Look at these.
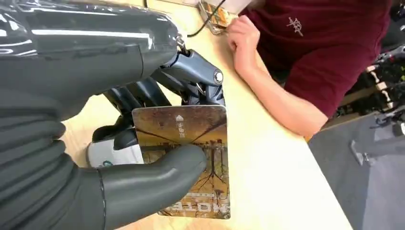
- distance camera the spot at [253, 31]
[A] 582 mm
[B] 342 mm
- [B]
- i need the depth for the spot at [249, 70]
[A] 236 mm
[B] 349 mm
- [B]
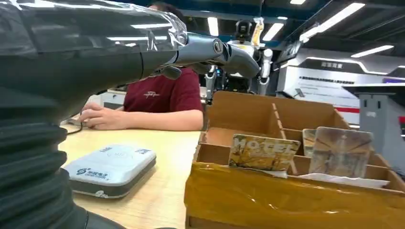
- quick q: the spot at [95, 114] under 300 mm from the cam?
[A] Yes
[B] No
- [B]
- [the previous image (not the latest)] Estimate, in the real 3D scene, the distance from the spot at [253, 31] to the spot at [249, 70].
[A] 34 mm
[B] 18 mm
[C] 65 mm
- [C]
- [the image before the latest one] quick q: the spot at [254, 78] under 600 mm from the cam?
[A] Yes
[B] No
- [A]
